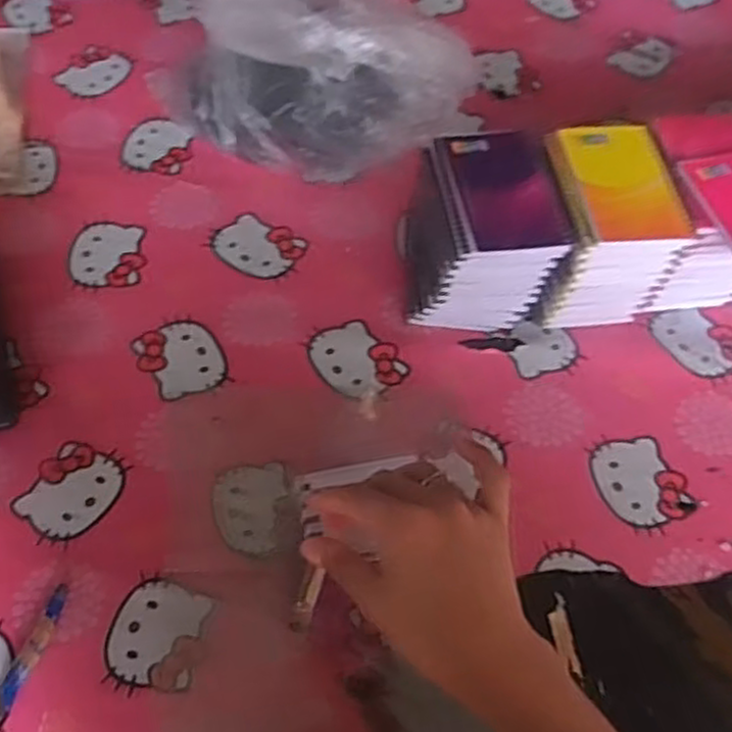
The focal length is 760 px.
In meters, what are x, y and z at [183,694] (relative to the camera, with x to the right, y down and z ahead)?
(-0.132, 0.238, 0.521)

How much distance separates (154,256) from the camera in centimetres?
73.8

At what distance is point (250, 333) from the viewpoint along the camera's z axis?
2.303 feet

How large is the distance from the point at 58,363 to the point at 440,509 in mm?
430

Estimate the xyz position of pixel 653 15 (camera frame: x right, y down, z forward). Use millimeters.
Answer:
(350, -432, 1049)

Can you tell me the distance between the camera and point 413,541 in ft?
1.168

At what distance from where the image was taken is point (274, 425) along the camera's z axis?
653mm

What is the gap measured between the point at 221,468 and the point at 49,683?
0.212m

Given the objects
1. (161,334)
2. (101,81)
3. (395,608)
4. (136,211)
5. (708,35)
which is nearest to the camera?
(395,608)

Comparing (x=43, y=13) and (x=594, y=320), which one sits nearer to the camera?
(x=594, y=320)

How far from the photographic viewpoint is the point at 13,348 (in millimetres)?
659

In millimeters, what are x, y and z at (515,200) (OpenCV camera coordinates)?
(116, -130, 648)

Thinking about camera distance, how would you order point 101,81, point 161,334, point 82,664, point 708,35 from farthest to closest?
point 708,35 → point 101,81 → point 161,334 → point 82,664

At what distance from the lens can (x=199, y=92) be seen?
79.6 centimetres

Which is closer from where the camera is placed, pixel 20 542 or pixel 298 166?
pixel 20 542

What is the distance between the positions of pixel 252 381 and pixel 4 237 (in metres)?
0.296

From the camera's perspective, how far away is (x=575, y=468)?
66.8cm

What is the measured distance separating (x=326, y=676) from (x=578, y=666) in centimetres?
19.1

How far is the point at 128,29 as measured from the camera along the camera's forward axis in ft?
3.046

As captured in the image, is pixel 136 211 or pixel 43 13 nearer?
pixel 136 211

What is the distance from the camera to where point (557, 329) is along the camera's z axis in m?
0.747

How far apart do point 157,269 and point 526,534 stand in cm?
41.6

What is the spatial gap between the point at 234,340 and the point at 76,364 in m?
0.144
